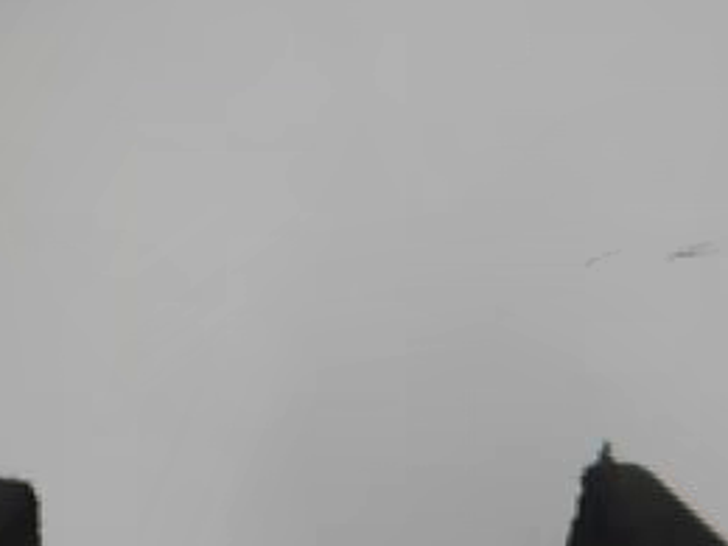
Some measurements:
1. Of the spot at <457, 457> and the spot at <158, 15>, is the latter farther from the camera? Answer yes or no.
yes
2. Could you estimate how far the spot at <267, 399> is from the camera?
34.8cm
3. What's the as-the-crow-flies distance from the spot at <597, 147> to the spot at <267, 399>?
11.6cm
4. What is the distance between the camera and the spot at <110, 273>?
37.5cm
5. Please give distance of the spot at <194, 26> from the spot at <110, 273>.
9.0cm
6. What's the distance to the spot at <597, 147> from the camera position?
38.1cm
